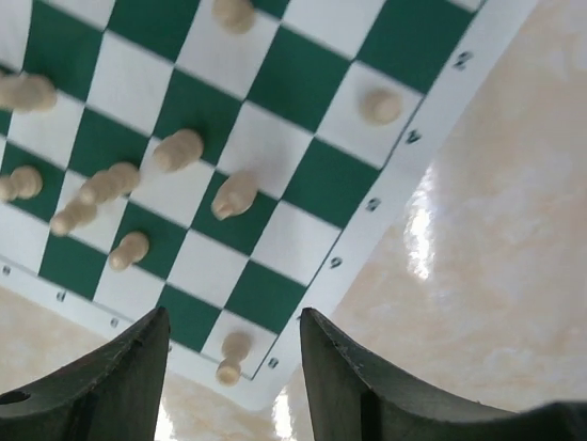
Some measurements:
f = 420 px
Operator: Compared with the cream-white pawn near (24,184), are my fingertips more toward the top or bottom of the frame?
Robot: bottom
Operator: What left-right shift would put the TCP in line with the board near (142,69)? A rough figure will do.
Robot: left 5 centimeters
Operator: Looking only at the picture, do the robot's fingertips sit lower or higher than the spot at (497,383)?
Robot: higher
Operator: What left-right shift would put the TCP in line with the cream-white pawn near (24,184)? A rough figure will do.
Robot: left 11 centimeters
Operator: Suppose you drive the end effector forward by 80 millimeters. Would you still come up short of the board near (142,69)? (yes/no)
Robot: yes
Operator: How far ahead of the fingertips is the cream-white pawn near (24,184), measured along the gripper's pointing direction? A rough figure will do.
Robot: about 9 centimeters
